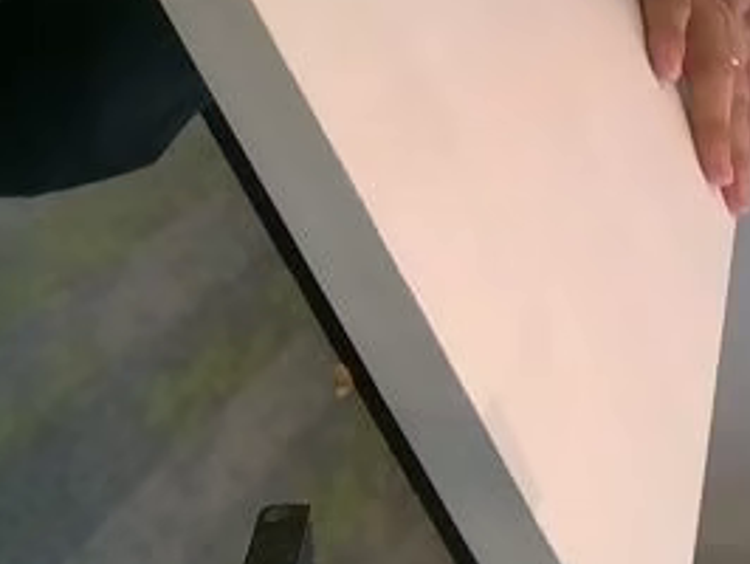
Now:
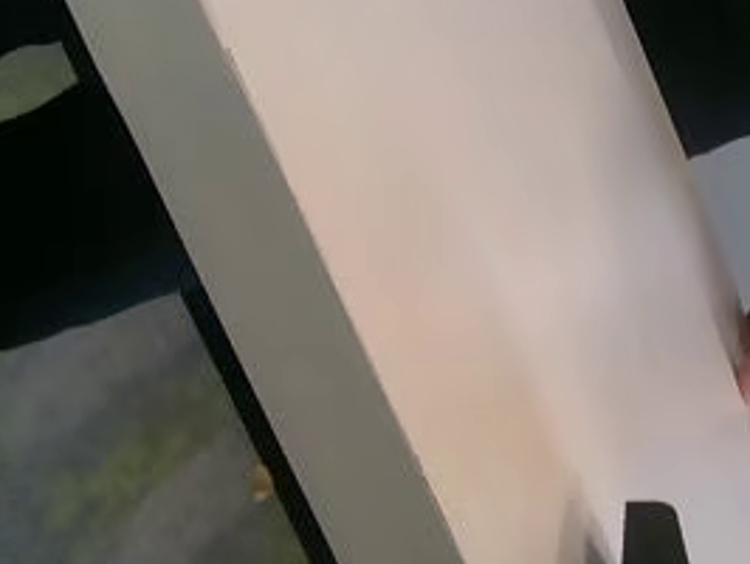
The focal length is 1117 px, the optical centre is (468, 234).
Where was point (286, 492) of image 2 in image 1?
[362, 386]
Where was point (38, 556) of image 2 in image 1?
[143, 448]
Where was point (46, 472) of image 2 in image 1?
[143, 372]
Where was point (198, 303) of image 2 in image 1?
[270, 213]
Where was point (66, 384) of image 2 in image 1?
[154, 292]
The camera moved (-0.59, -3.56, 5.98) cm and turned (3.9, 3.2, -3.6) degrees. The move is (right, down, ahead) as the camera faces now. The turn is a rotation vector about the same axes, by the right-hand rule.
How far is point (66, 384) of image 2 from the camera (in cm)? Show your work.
Same point in image 1: (154, 292)
Lens distortion: small
Without the rotation = (154, 292) rotated by (-3.9, -3.2, 3.6) degrees = (78, 348)
Shift in y = 348 - 384 = -36 px
Pixels from centre = 348 - 234 = 114 px
Depth = (focal length * move down - pixels from centre * move ahead) / shift = (1117 * (-3.56) - 114 * 5.98) / (-36) = (-3976.52 - 681.72) / (-36) = -4658.24 / (-36) = 129.4 cm
